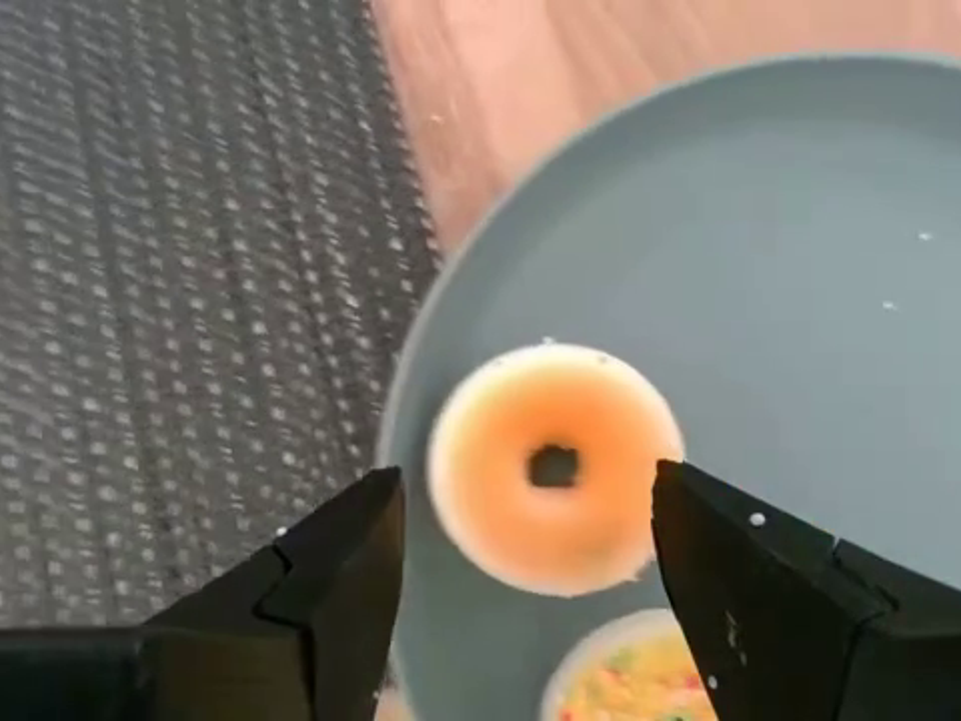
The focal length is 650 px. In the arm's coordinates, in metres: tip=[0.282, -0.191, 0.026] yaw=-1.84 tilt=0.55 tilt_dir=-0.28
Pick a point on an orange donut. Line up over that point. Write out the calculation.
Orange donut: at (553, 433)
Going straight down, the gripper lands at: (516, 483)
Error right in the image ≈ 0.007 m
Error up in the image ≈ 0.009 m
Image right, in the arm's axes = (cos(yaw), sin(yaw)) = (cos(-1.84), sin(-1.84)) = (-0.266, -0.964)
Image up, in the arm's axes = (-sin(yaw), cos(yaw)) = (0.964, -0.266)
Move = error right × image right + error up × image up = 0.007 × (-0.266, -0.964) + 0.009 × (0.964, -0.266) = (0.007, -0.009) m
Goal = tip + move = (0.282, -0.191) + (0.007, -0.009) = (0.289, -0.200) m
Distance to move = √(0.007² + (-0.009)²) = 0.011 m
Lined up to begin with (within 0.02 m)? 0.011 < 0.02, so yes
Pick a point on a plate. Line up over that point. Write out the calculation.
Plate: at (807, 233)
Going straight down, the gripper lands at: (516, 483)
Error right in the image ≈ 0.070 m
Error up in the image ≈ 0.058 m
Image right, in the arm's axes = (cos(yaw), sin(yaw)) = (cos(-1.84), sin(-1.84)) = (-0.266, -0.964)
Image up, in the arm's axes = (-sin(yaw), cos(yaw)) = (0.964, -0.266)
Move = error right × image right + error up × image up = 0.070 × (-0.266, -0.964) + 0.058 × (0.964, -0.266) = (0.037, -0.083) m
Goal = tip + move = (0.282, -0.191) + (0.037, -0.083) = (0.319, -0.274) m
Distance to move = √(0.037² + (-0.083)²) = 0.091 m
Lined up to begin with (within 0.02 m)? 0.091 ≥ 0.02, so no
